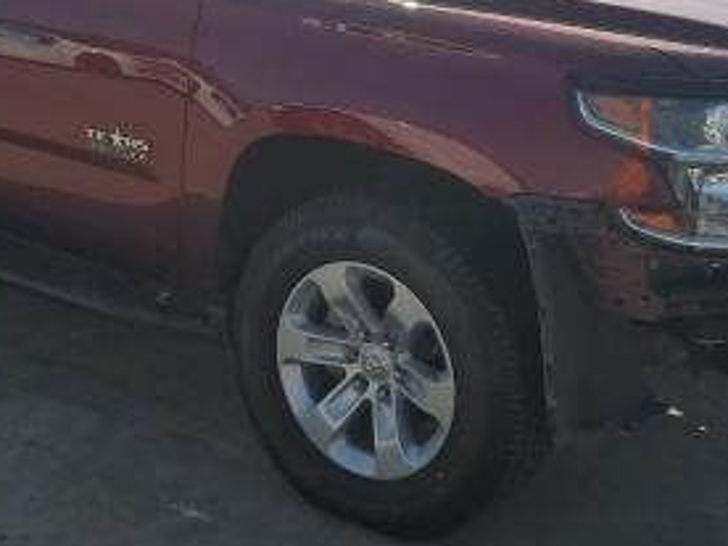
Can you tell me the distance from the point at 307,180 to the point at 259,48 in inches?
15.8

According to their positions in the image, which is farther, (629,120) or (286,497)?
(286,497)

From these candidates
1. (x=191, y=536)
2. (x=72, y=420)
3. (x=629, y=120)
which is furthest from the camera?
(x=72, y=420)

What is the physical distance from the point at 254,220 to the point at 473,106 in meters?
0.86

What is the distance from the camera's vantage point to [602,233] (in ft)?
9.34

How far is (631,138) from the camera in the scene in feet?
9.19

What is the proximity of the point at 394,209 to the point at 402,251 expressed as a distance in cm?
12

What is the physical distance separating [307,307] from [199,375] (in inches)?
43.9

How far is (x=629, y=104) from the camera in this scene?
9.26 feet

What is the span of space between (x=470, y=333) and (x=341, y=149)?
60 cm

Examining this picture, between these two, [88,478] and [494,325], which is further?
[88,478]

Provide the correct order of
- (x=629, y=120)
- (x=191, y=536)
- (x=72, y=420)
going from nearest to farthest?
1. (x=629, y=120)
2. (x=191, y=536)
3. (x=72, y=420)

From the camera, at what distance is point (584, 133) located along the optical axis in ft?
9.30

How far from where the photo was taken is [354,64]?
3.11 meters

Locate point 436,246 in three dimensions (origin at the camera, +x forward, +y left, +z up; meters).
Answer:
(3.09, -0.17, 0.06)

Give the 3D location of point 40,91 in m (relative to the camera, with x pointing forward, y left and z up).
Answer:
(3.73, 0.95, 0.53)

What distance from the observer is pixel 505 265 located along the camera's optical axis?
10.4ft

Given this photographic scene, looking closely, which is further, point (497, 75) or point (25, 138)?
point (25, 138)

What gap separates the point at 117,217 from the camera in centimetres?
370

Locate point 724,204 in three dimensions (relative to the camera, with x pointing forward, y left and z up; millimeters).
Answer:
(2824, -776, 151)

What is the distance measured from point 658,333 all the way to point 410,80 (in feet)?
2.65

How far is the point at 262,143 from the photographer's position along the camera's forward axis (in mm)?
3342

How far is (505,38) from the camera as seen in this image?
116 inches
